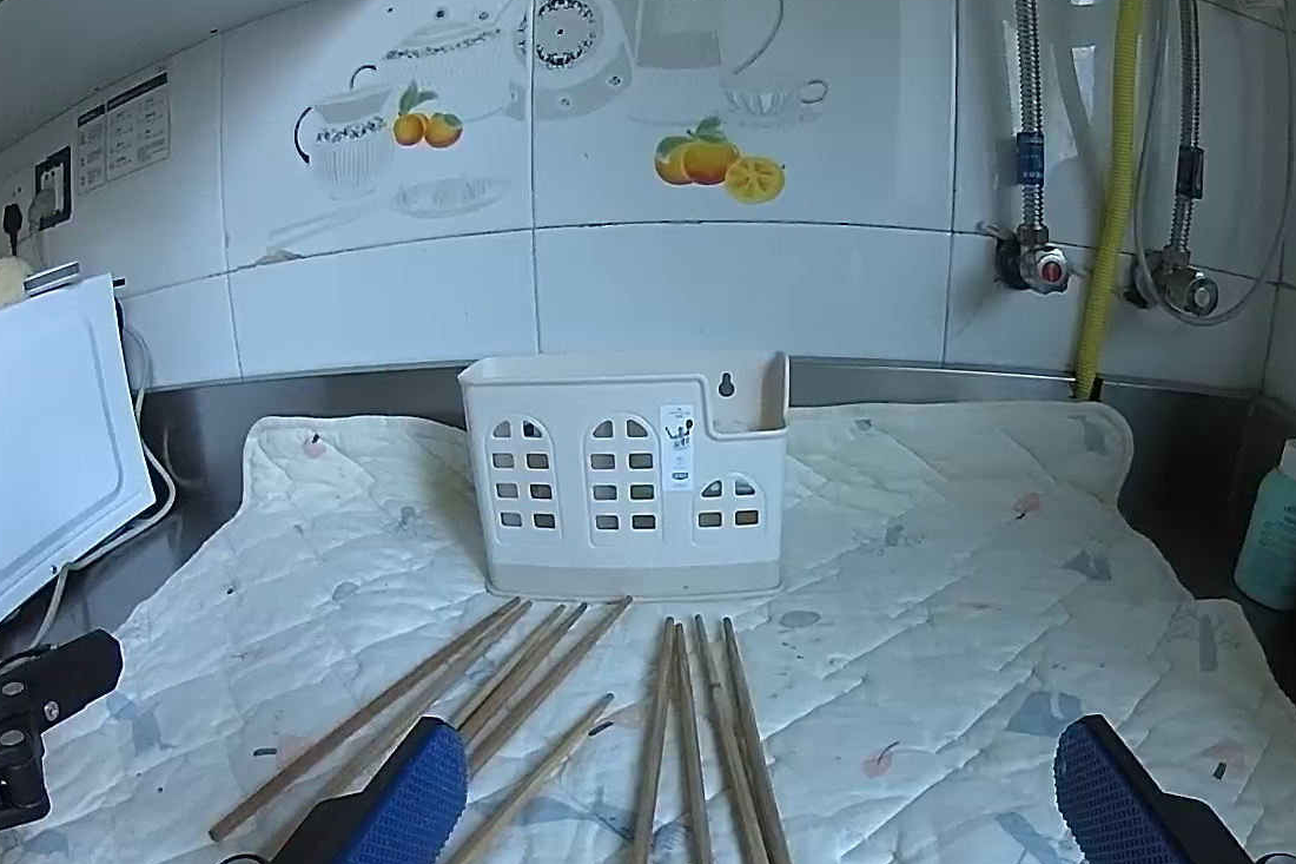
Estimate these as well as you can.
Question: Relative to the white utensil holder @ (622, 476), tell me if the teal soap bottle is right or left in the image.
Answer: right

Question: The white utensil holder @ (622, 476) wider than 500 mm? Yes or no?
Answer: no

